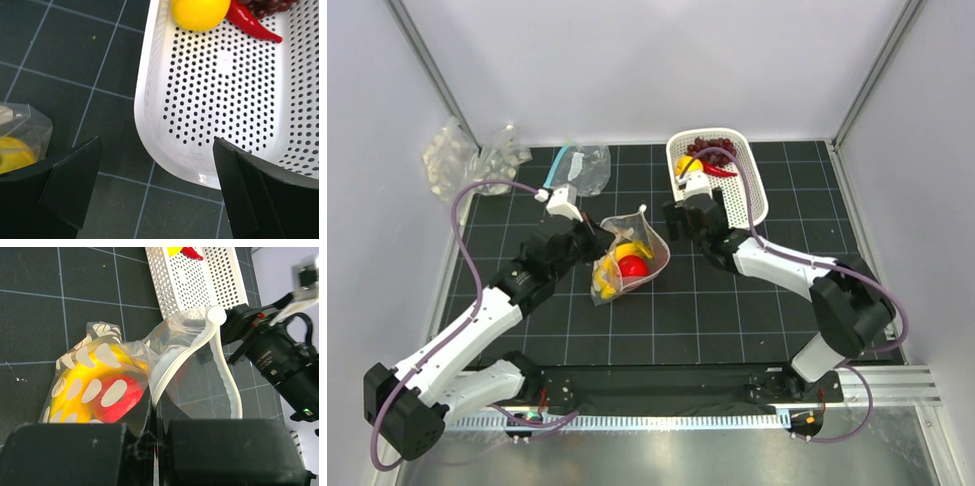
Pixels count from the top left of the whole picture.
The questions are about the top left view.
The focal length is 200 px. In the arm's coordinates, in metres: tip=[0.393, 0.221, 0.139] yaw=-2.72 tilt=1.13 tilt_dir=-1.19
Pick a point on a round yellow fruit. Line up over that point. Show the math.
Round yellow fruit: pixel (200, 11)
Where the gripper would land: (154, 147)
Offset right in the image ≈ 0.058 m
Offset up in the image ≈ 0.181 m
Image right, in the arm's axes = (cos(yaw), sin(yaw)) = (cos(-2.72), sin(-2.72)) = (-0.912, -0.409)
Image up, in the arm's axes = (-sin(yaw), cos(yaw)) = (0.409, -0.912)
Move = offset right × image right + offset up × image up = 0.058 × (-0.912, -0.409) + 0.181 × (0.409, -0.912) = (0.021, -0.189) m
Target = tip + move = (0.393, 0.221) + (0.021, -0.189) = (0.414, 0.032) m
Length of the move = √(0.021² + (-0.189)²) = 0.190 m
Already lined up (within 0.02 m)? 0.190 ≥ 0.02, so no
